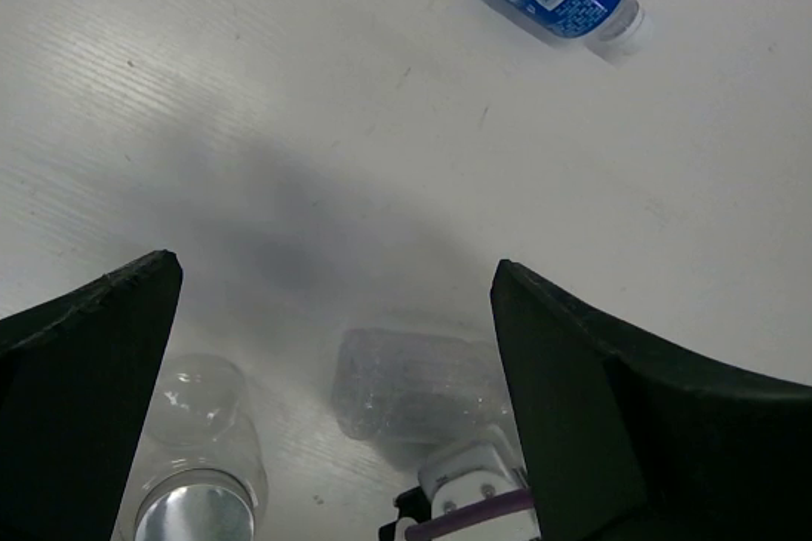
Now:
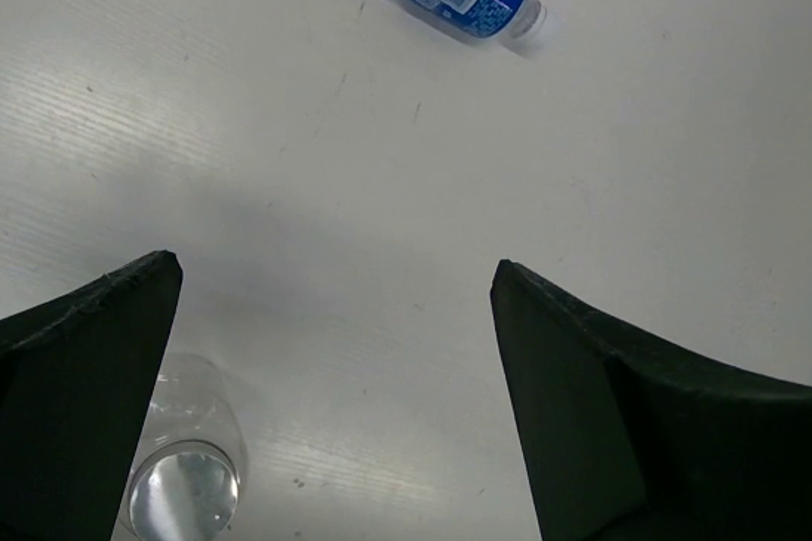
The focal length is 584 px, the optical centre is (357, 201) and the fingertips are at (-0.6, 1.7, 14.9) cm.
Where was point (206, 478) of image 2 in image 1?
[221, 515]
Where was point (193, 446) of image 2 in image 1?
[209, 477]
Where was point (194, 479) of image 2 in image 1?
[209, 514]
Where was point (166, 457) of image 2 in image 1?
[182, 487]
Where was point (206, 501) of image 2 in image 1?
[220, 538]
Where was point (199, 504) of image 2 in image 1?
[212, 540]
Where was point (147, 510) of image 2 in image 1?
out of view
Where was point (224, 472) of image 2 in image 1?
[240, 508]
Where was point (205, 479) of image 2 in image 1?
[220, 515]
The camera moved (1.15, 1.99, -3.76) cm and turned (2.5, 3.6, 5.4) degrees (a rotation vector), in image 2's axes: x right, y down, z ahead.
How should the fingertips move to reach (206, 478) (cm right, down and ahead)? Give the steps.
In image 1: (221, 515)
Lens distortion: small
Without the rotation = (221, 515) rotated by (-2.5, -3.6, -5.4) degrees = (211, 568)
Disparity in y = 568 − 478 = 90 px
Pixels from centre = 568 − 201 = 367 px
Depth = (focal length × move down − pixels from centre × move ahead) / disparity = (584 × 1.99 − 367 × (-3.76)) / 90 = (1162.16 − (-1379.92)) / 90 = 2542.08 / 90 = 28.2 cm
Right of the camera = (x − centre x) × depth / focal length = (206 − 357) × 28.2 / 584 = -7.3 cm
Down from the camera = (y − centre y) × depth / focal length = (478 − 201) × 28.2 / 584 = 13.4 cm
From the fingertips = (right, down, depth) − fingertips = (-7.3, 13.4, 28.2) − (-0.6, 1.7, 14.9) = (-6.7, 11.7, 13.3) cm
Is that point where the fingertips would close? no
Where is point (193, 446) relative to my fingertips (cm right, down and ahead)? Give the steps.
In image 1: (209, 477)
Lens distortion: small
Without the rotation = (209, 477) rotated by (-2.5, -3.6, -5.4) degrees = (195, 529)
Disparity in y = 529 − 446 = 83 px
Pixels from centre = 529 − 201 = 328 px
Depth = (focal length × move down − pixels from centre × move ahead) / disparity = (584 × 1.99 − 328 × (-3.76)) / 83 = (1162.16 − (-1233.28)) / 83 = 2395.44 / 83 = 28.9 cm
Right of the camera ≈ -8.2 cm
Down from the camera ≈ 12.2 cm
From the fingertips = (right, down, depth) − fingertips = (-8.2, 12.2, 28.9) − (-0.6, 1.7, 14.9) = (-7.6, 10.5, 14.0) cm
Is that point where the fingertips would close? no
